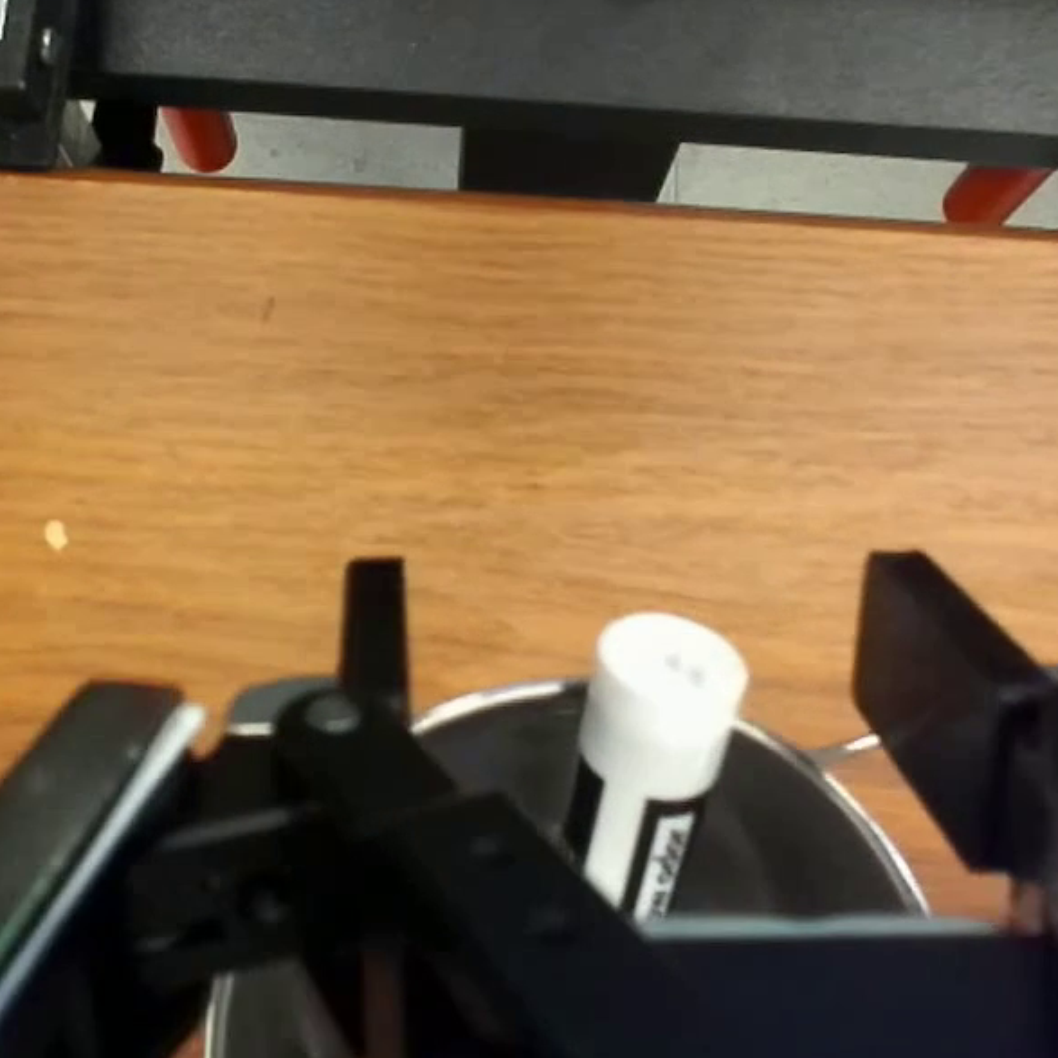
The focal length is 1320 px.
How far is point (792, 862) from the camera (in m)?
0.19
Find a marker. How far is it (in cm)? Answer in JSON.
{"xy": [674, 676], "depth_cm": 15.7}
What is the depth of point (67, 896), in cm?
9.4
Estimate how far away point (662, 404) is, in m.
0.26
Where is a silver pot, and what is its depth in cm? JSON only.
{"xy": [793, 857], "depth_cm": 18.5}
